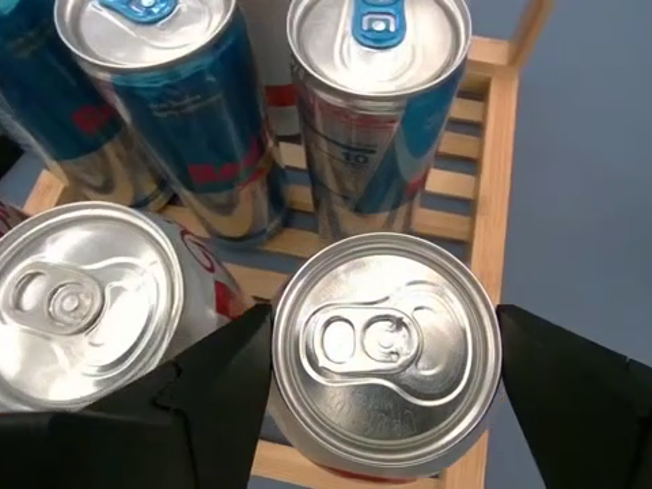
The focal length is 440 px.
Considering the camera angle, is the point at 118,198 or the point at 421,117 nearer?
the point at 421,117

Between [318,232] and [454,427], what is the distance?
0.525 ft

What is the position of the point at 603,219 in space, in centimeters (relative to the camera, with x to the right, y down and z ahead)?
(17.2, -1.6, 26.4)

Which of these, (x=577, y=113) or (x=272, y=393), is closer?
(x=272, y=393)

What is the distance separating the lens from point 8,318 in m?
0.116

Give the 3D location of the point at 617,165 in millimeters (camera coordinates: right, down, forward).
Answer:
(191, -52, 278)

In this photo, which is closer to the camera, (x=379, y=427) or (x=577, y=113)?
(x=379, y=427)

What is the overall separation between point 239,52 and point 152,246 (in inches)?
2.64

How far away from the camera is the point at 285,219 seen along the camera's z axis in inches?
10.10

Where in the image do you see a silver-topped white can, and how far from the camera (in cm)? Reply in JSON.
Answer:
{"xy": [385, 345], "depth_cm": 11.3}

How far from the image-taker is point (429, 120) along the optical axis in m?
0.140

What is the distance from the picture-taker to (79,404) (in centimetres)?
11.3

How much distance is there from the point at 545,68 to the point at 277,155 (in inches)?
8.86

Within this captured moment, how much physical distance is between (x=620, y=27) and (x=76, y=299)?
0.397 meters

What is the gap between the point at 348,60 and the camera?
0.429 feet

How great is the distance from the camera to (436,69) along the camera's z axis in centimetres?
12.8

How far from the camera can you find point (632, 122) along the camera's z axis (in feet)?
0.951

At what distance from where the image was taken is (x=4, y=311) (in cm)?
11.6
